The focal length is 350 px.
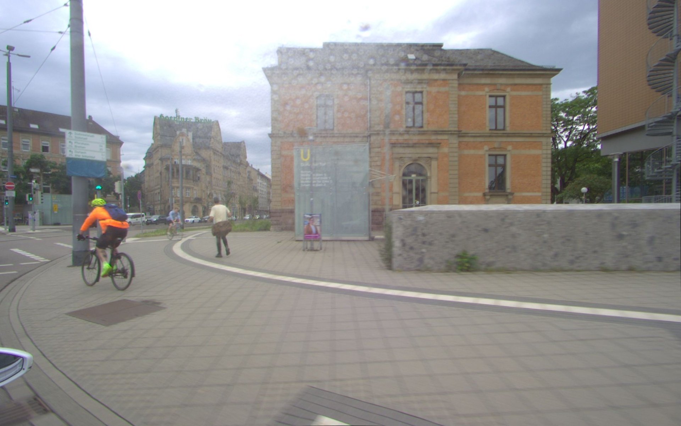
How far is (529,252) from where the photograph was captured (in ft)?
24.8

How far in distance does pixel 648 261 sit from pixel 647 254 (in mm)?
150

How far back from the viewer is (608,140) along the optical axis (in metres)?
30.2

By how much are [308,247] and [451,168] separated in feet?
48.5

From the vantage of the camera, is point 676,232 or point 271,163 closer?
point 676,232

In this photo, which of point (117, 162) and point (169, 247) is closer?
point (169, 247)

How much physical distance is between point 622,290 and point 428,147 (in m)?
19.0

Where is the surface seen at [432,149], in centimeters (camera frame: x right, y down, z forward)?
(629, -463, 2391)

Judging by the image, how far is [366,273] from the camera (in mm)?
7641

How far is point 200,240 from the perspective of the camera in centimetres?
1726

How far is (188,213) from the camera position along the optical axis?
7855 centimetres

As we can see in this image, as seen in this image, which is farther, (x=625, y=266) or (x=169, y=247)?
(x=169, y=247)

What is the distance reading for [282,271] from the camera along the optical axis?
323 inches

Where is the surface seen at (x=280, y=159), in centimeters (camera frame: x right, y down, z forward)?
(-428, -403, 2453)

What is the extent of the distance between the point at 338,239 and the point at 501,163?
52.8ft

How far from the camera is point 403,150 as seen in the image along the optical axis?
23.9 m

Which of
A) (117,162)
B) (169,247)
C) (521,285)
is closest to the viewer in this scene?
(521,285)

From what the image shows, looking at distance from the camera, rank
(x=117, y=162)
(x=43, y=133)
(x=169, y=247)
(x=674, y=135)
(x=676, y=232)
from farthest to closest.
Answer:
(x=117, y=162) → (x=43, y=133) → (x=674, y=135) → (x=169, y=247) → (x=676, y=232)

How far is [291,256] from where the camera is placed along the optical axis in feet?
35.2

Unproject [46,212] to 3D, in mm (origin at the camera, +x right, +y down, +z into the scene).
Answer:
(-40088, -961, 47512)

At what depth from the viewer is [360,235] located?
15620 millimetres

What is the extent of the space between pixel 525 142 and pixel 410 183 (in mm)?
9167

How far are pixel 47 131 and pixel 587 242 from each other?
80984 millimetres
